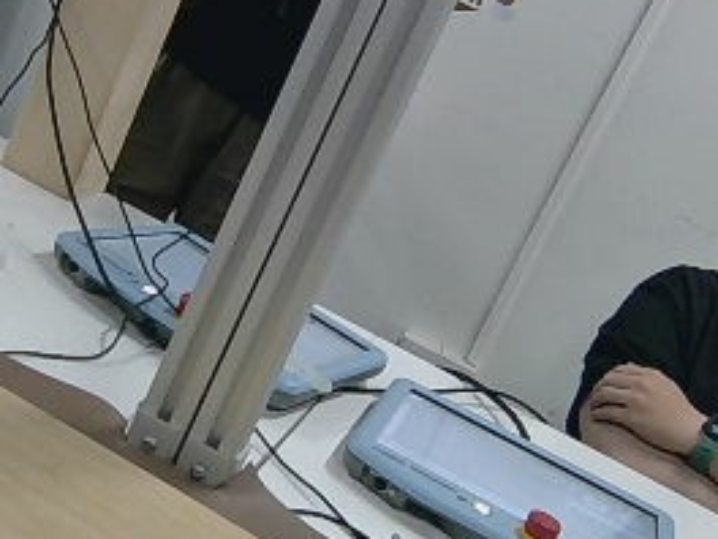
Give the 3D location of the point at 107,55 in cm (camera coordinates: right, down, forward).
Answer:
(-27.4, -23.2, 135.2)

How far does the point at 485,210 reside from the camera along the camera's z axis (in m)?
2.585

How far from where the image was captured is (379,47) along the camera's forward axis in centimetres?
64.7

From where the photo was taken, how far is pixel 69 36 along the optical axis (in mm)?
1353

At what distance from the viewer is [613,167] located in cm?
251.7

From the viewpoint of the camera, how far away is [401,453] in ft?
3.563

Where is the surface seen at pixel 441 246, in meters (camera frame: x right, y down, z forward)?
(0.171, -0.048, 2.617)

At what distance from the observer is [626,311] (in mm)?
1660

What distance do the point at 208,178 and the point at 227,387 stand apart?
3.411ft

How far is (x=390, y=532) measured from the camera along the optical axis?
1006 millimetres

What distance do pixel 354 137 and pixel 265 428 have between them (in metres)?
0.476

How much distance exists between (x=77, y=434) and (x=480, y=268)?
6.467 ft

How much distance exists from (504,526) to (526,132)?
159.2 centimetres

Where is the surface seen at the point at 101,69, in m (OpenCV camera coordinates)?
(-0.280, -0.218, 1.357)

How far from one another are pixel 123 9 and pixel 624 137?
139.7cm

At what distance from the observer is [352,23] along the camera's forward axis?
0.648 metres

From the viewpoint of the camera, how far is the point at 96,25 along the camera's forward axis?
1347 mm
